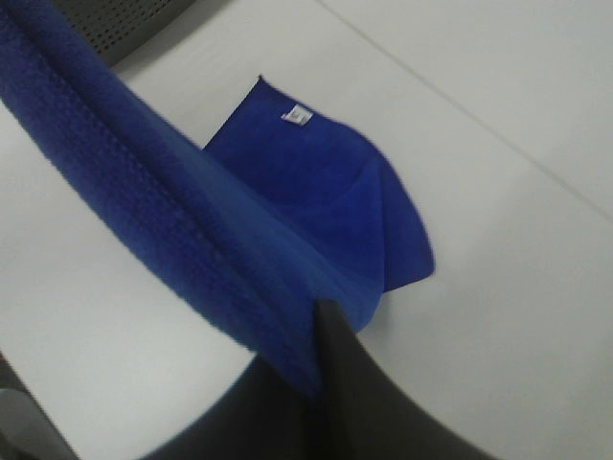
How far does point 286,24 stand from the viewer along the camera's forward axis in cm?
61.4

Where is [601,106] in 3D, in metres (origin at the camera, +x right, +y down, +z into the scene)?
(0.349, -0.126, 0.572)

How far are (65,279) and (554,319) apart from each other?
1.648 feet

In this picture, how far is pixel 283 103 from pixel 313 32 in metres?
0.12

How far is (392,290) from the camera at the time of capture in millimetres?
500

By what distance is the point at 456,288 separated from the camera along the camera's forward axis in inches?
19.74

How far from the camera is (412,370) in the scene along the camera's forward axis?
1.554 feet

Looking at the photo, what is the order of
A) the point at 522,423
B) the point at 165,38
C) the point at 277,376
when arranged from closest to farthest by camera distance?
the point at 277,376 → the point at 522,423 → the point at 165,38

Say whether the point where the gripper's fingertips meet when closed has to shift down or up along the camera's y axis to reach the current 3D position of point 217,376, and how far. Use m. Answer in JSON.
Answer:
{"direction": "down", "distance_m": 0.128}

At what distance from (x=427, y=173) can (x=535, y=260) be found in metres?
0.14

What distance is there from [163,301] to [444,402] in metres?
0.30

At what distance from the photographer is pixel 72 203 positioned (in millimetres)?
530

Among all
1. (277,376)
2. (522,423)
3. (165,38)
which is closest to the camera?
(277,376)

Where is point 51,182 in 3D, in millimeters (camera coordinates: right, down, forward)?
(-284, -34, 538)

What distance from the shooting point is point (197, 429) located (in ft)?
0.22

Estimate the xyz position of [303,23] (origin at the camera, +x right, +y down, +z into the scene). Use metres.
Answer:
(-0.005, -0.243, 0.615)

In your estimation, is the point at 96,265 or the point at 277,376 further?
the point at 96,265

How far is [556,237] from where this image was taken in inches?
20.41

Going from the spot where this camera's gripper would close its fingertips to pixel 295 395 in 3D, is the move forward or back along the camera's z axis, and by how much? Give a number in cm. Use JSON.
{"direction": "back", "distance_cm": 4.3}

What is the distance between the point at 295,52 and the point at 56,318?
1.328 feet

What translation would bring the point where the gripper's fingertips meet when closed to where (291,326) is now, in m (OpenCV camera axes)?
(-0.003, -0.008, -0.021)

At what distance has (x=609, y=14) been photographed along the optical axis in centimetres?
61.8

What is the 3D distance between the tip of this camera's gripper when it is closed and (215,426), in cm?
5.4

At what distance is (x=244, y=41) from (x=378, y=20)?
17.3cm

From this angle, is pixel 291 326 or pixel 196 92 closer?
pixel 291 326

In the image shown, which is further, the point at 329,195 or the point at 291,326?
the point at 329,195

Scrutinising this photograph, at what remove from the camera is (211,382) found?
469mm
